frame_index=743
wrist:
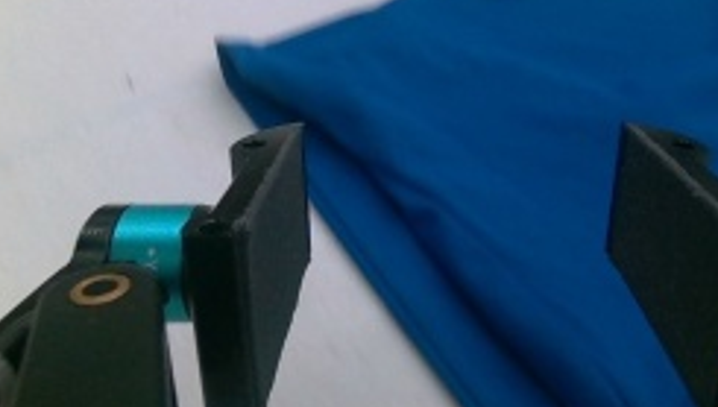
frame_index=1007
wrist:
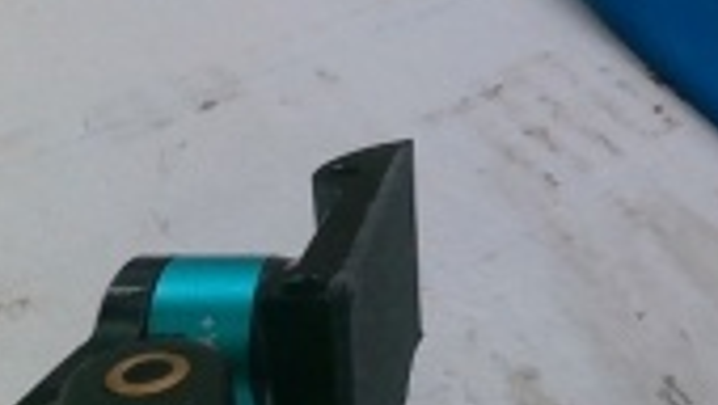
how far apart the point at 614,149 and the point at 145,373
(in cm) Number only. 18.4
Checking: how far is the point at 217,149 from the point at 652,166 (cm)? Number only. 11.1
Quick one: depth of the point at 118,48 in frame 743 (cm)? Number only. 23.8
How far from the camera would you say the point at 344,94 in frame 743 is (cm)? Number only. 21.5
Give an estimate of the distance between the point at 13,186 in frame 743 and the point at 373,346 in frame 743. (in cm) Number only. 11.9
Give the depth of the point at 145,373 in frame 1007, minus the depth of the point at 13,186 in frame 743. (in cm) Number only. -12.4
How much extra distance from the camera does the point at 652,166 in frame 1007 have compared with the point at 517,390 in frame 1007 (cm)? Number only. 4.4
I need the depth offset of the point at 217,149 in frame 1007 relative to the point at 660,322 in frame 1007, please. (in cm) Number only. 3.9
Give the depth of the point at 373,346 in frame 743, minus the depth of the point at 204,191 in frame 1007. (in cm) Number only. -5.1
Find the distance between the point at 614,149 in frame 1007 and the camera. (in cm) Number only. 23.7
